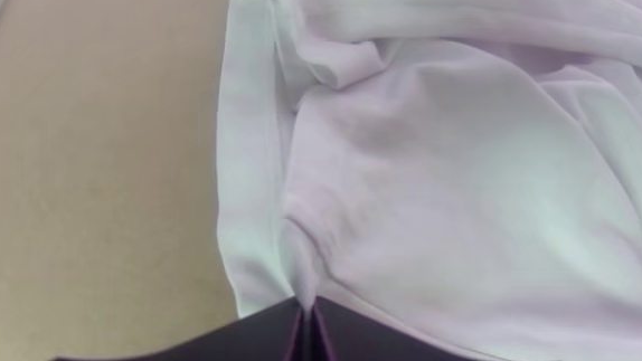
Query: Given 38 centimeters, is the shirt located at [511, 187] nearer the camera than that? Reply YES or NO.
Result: YES.
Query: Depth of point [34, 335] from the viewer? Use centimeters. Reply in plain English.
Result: The depth of point [34, 335] is 14.0 centimeters.
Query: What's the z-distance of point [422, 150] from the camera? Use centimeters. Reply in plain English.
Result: Seen from the camera, point [422, 150] lies at a depth of 18.2 centimeters.
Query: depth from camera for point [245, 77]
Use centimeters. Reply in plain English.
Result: The camera sees point [245, 77] at a depth of 18.6 centimeters.
